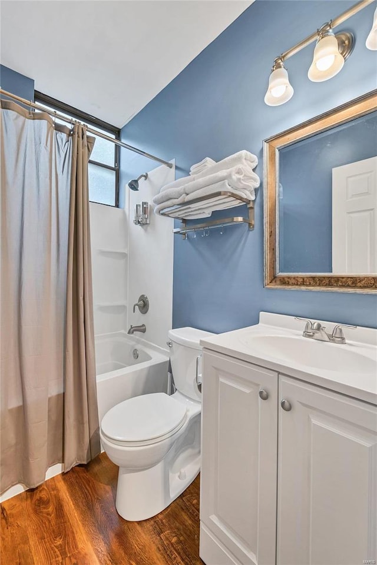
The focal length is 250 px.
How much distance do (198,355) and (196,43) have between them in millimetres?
2051

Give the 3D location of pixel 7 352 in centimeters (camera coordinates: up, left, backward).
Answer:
(-37, 97, -133)

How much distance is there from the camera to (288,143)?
1.24m

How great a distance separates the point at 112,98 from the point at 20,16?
2.55 feet

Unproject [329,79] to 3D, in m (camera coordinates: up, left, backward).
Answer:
(0.90, -0.62, -1.10)

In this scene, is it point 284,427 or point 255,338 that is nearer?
point 284,427

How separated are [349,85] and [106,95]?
1.97m

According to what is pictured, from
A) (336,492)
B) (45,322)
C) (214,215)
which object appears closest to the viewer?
(336,492)

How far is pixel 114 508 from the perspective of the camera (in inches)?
49.8

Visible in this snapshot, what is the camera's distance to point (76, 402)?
5.05 feet

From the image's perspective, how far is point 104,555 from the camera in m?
1.05

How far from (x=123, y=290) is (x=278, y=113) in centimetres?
199

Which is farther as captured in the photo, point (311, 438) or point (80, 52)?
point (80, 52)

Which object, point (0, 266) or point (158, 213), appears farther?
point (158, 213)

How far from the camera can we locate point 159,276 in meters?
2.16

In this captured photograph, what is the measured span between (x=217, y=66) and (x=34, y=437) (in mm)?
2502

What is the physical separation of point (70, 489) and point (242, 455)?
1.13 m

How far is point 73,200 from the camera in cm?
152

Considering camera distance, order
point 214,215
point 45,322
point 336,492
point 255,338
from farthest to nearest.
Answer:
point 214,215, point 45,322, point 255,338, point 336,492

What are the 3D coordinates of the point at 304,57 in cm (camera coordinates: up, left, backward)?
(107, -55, -118)

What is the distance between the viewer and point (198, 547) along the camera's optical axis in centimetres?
109

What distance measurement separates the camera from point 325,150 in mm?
1143

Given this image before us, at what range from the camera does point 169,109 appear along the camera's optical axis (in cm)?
202
